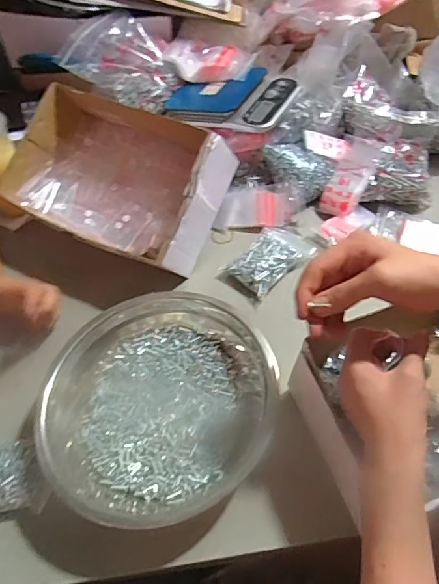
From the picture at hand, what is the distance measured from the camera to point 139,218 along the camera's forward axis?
0.673 meters

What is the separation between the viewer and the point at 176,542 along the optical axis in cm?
48.2

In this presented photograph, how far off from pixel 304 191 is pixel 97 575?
1.789 feet

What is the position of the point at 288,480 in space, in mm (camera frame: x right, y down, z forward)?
(78, 201, 491)

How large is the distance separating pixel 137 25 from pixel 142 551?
0.738 metres

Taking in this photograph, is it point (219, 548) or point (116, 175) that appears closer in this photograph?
point (219, 548)

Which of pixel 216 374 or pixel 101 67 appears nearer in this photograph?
pixel 216 374

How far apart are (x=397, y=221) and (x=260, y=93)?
295 mm

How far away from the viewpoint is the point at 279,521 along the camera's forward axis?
0.472 meters

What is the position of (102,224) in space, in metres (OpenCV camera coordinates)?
(-0.168, -0.104, 0.679)

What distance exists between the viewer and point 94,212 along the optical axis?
687mm

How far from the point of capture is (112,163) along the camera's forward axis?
70.9 cm

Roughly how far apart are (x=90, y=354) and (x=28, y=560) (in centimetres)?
21.0

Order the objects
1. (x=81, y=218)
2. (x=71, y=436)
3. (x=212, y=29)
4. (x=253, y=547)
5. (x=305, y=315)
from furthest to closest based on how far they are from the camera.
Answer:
1. (x=212, y=29)
2. (x=81, y=218)
3. (x=71, y=436)
4. (x=253, y=547)
5. (x=305, y=315)

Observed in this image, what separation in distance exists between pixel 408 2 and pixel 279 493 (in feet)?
2.565

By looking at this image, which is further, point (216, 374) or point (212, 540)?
point (216, 374)

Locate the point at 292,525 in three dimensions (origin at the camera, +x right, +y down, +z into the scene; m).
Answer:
(0.077, 0.237, 0.469)

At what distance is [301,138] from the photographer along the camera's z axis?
0.720 m

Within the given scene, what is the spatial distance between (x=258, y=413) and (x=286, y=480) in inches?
2.96

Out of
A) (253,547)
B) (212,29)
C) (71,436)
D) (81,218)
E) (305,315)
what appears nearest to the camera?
(305,315)

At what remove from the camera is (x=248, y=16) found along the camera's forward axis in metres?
0.732

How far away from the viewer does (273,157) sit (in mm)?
686

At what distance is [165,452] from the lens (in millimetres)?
505
